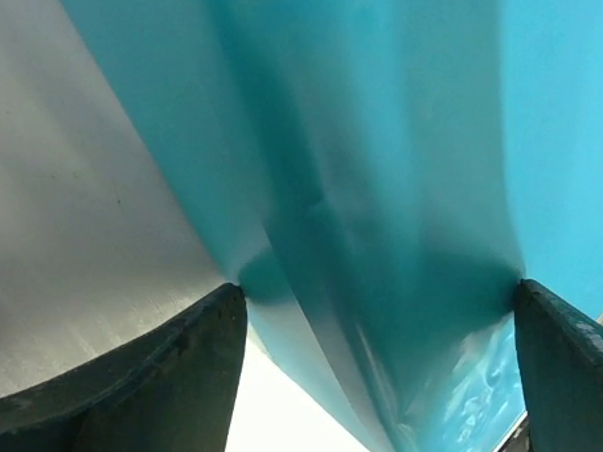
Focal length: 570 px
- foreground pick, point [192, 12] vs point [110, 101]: Point [192, 12]
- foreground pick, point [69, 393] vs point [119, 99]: Point [69, 393]
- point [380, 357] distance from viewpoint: 118 mm
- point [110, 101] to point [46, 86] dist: 12 mm
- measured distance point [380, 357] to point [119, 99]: 74 mm
